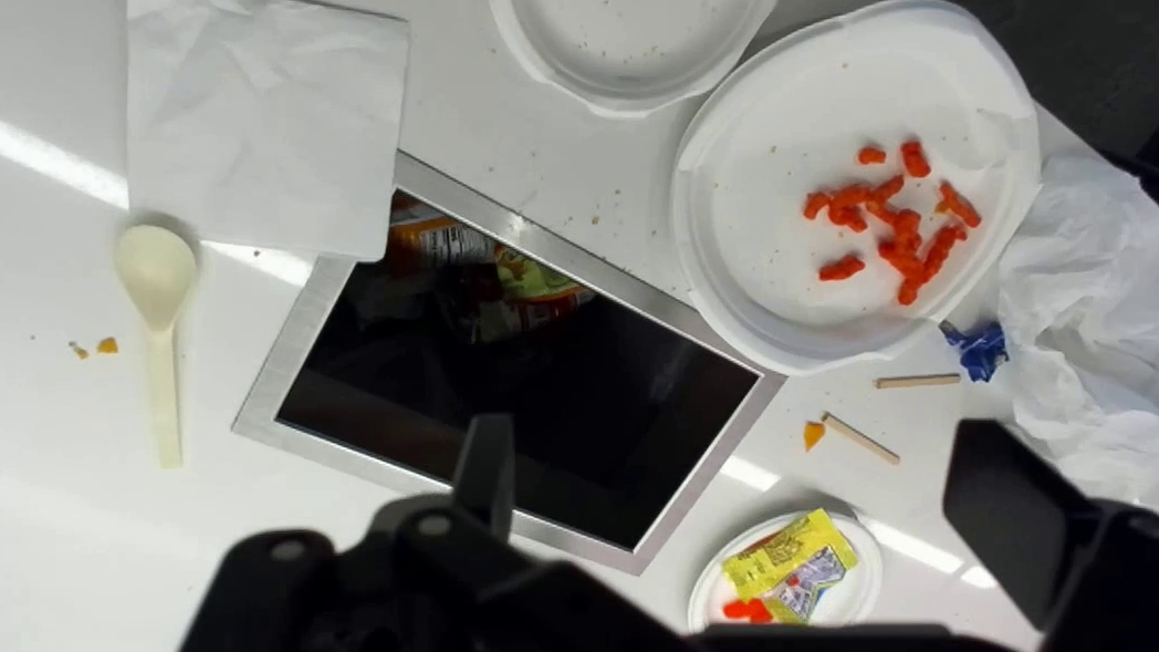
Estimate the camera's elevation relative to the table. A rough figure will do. 420 mm.
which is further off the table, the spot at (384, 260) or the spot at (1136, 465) The spot at (1136, 465).
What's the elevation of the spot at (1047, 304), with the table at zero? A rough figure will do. 22 mm.
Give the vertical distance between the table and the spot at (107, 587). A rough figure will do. 0 mm.
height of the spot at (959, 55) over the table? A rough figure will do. 18 mm.
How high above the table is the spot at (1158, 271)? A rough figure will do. 15 mm.
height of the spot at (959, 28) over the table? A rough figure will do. 26 mm.
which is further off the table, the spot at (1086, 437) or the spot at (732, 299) The spot at (1086, 437).
